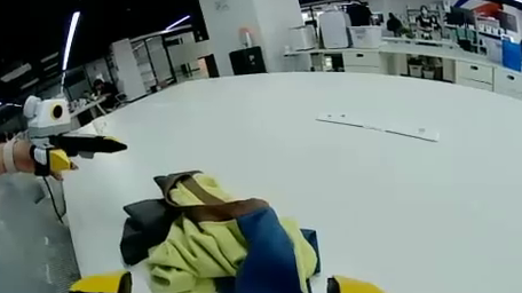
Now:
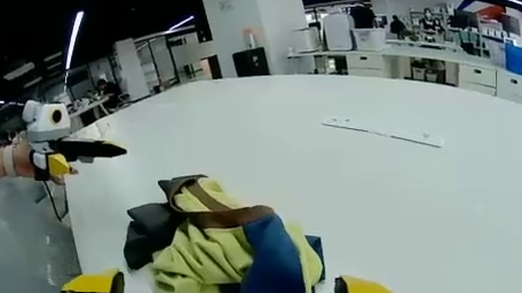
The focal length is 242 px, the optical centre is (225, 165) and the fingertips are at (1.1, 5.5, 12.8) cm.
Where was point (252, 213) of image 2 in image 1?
[245, 206]
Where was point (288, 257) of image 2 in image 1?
[282, 249]
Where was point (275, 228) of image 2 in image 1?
[268, 220]
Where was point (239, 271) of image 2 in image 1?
[234, 264]
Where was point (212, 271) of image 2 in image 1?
[206, 264]
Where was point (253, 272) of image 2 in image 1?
[247, 265]
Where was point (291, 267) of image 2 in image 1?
[285, 259]
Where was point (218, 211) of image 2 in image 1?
[212, 204]
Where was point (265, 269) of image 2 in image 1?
[258, 261]
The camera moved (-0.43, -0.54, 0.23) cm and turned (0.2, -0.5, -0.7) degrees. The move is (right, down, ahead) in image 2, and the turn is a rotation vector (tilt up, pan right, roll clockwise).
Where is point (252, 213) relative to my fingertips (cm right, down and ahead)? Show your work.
Match in image 1: (245, 206)
Lens distortion: small
With the camera's turn undone = (245, 206) rotated by (-0.2, 0.5, 0.7) degrees = (247, 207)
Shift in y = 207 − 213 = -6 px, too small to triangulate
Estimated depth ≈ 23.3 cm
Right of the camera = (x − centre x) × depth ÷ focal length = (252 − 225) × 23.3 ÷ 242 = 2.6 cm
Down from the camera = (y − centre y) × depth ÷ focal length = (213 − 165) × 23.3 ÷ 242 = 4.6 cm
From the fingertips = (right, down, depth) − fingertips = (2.6, 4.6, 23.3) − (1.1, 5.5, 12.8) = (1.5, -0.9, 10.5) cm
Is that point where the fingertips would close? no
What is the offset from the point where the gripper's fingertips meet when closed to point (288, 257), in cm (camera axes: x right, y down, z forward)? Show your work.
Match in image 1: (282, 249)
Lens distortion: small
With the camera's turn undone = (282, 249) rotated by (-0.2, 0.5, 0.7) degrees = (283, 251)
Shift in y = 251 − 257 = -6 px, too small to triangulate
Estimated depth ≈ 17.4 cm
Right of the camera ≈ 4.9 cm
Down from the camera ≈ 7.1 cm
From the fingertips = (right, down, depth) − fingertips = (4.9, 7.1, 17.4) − (1.1, 5.5, 12.8) = (3.8, 1.6, 4.6) cm
Is that point where the fingertips would close? no
